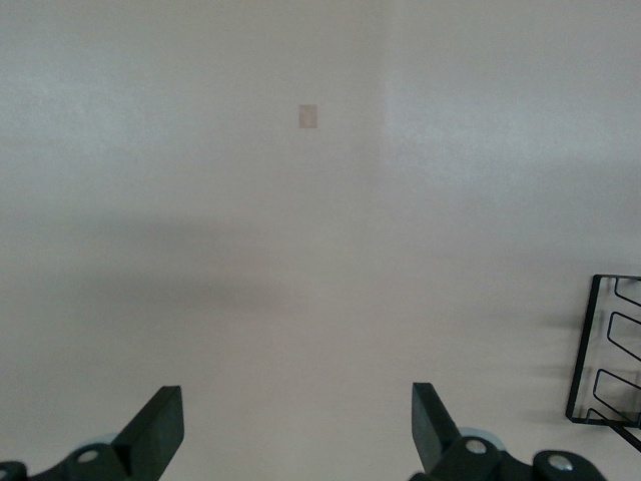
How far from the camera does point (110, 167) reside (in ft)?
1.69

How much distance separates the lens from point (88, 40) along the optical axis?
48.8cm

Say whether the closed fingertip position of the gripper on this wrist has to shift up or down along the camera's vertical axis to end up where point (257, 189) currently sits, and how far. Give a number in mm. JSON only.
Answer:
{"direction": "up", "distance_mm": 136}

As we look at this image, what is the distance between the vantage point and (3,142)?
51.0 cm

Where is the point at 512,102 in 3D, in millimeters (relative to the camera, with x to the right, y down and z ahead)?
(247, -186, 504)

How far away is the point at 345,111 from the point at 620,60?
359 millimetres

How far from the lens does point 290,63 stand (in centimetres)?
49.4

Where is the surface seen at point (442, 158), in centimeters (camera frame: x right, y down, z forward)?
(15.8, -11.4, 51.6)

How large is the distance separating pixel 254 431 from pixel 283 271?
9.99 inches

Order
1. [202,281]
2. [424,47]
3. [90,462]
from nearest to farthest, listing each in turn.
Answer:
[90,462]
[424,47]
[202,281]

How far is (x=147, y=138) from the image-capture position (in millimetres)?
510

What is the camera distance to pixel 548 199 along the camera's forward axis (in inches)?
20.70

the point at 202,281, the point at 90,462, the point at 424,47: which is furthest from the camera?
the point at 202,281

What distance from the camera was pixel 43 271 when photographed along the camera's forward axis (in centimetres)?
54.0

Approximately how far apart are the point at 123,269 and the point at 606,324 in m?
0.69

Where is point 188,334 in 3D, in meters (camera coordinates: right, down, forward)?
(-0.194, 0.129, 0.557)

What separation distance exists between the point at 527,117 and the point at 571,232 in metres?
0.17

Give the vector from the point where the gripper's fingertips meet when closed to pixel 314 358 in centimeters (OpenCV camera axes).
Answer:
(-0.2, 10.2, 39.9)

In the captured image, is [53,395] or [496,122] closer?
[496,122]

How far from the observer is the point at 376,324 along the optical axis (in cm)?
55.5

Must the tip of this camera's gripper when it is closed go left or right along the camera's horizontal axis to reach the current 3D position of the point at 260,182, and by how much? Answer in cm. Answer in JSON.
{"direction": "left", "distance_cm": 7.4}

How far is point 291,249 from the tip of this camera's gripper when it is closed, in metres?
0.38

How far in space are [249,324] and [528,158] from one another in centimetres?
44.4

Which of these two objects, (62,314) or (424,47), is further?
(62,314)

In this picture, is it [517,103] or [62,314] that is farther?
[62,314]

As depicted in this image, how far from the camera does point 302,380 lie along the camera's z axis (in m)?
0.57

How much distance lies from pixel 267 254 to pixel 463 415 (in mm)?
379
